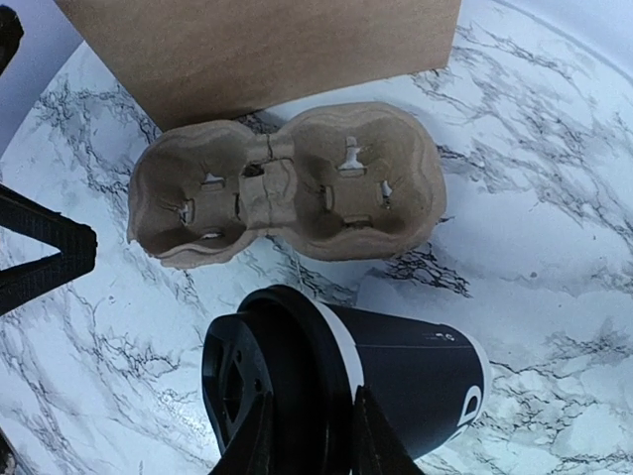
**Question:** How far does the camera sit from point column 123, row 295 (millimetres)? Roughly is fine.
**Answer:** 249 millimeters.

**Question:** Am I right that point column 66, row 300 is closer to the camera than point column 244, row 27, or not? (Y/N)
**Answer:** N.

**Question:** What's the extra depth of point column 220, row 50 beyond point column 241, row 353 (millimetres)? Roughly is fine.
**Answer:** 96 millimeters.

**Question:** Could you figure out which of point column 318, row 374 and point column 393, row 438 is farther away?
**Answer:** Point column 318, row 374.

